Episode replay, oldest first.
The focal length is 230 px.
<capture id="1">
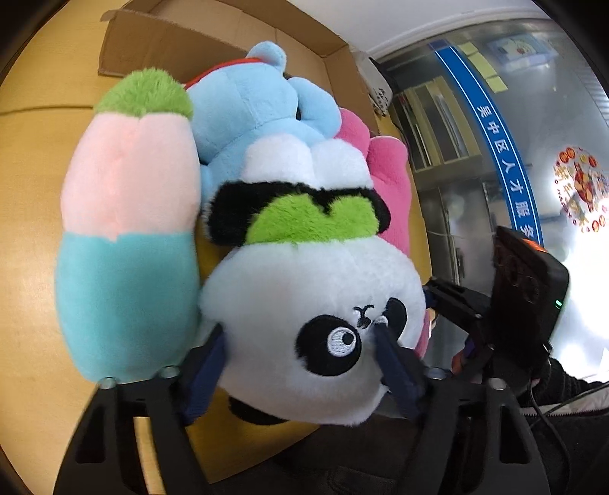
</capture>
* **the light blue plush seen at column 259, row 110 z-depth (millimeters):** 165
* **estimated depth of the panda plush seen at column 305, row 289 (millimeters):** 112
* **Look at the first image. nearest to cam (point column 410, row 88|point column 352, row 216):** point column 352, row 216
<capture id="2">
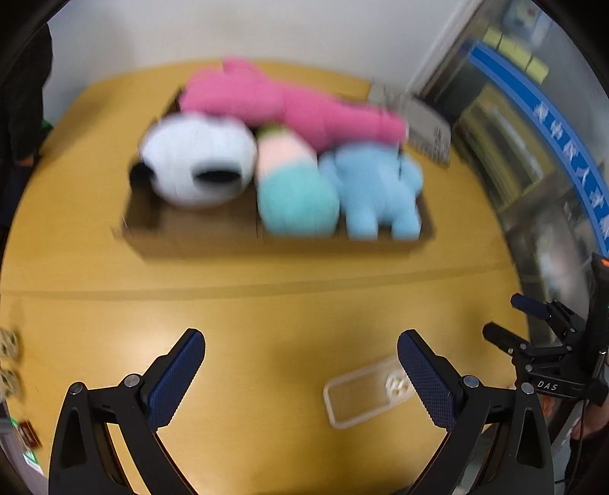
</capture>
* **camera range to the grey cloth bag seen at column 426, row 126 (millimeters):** 568
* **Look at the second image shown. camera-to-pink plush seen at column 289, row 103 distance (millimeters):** 284
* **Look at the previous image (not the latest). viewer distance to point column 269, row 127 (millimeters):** 174
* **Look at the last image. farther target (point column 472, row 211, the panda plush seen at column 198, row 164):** point column 472, row 211
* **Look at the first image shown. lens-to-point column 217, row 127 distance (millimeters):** 162
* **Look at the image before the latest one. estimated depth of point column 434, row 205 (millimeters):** 778
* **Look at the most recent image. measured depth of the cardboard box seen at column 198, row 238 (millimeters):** 237
